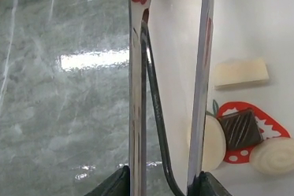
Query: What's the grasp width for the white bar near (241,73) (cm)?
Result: Around 1.6 centimeters
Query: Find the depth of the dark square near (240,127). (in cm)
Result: Around 21.5 centimeters
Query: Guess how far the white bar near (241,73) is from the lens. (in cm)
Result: Around 20.6 centimeters
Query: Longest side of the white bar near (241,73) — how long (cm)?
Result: Around 3.5 centimeters
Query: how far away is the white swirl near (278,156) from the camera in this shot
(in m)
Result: Around 0.221 meters
